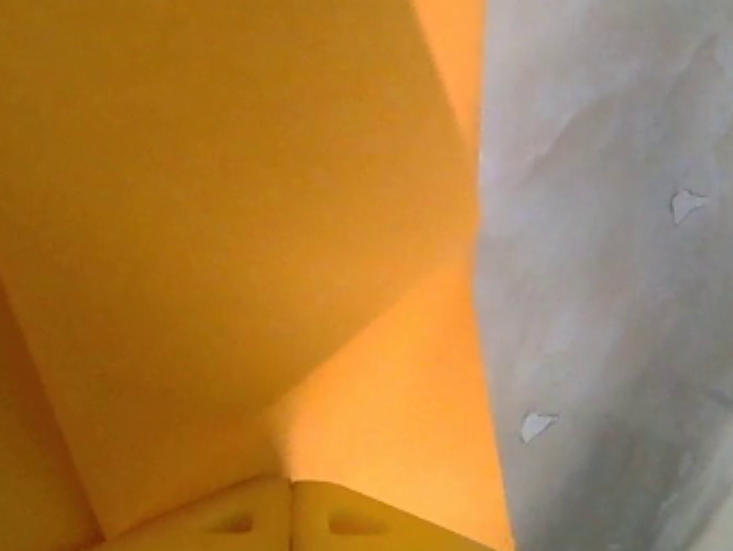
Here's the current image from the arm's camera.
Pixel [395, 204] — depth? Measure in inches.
3.5 in
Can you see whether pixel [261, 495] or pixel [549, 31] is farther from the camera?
pixel [549, 31]
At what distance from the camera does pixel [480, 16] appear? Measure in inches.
3.7 in
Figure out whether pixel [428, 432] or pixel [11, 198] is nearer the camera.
pixel [11, 198]
